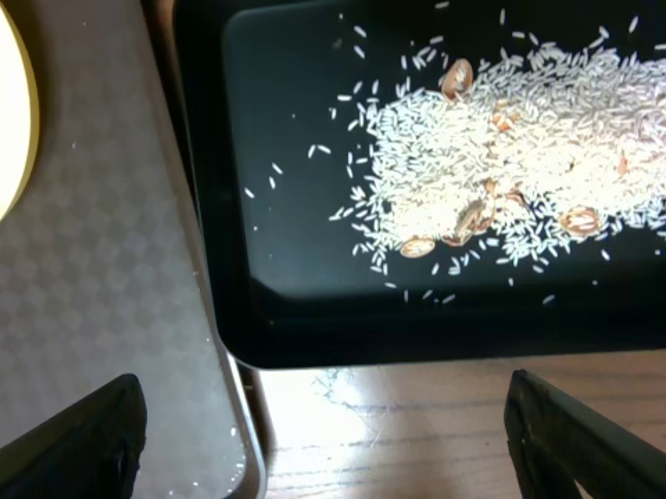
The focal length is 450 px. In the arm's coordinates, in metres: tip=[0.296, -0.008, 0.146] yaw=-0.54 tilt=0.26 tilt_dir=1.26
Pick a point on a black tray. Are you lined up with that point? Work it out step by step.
Black tray: at (310, 312)
Going straight down, the gripper lands at: (335, 262)
Offset right in the picture: about -0.014 m
Offset up in the picture: about -0.029 m
Picture right, in the arm's axes = (cos(yaw), sin(yaw)) = (cos(-0.54), sin(-0.54)) = (0.858, -0.514)
Picture up, in the arm's axes = (-sin(yaw), cos(yaw)) = (0.514, 0.858)
Move = offset right * picture right + offset up * picture up = -0.014 * (0.858, -0.514) + (-0.029) * (0.514, 0.858) = (-0.027, -0.018) m
Goal = tip + move = (0.296, -0.008) + (-0.027, -0.018) = (0.269, -0.026) m
Distance to move = sqrt((-0.027)^2 + (-0.018)^2) = 0.032 m
Lined up (within 0.02 m)? 0.032 >= 0.02, so no
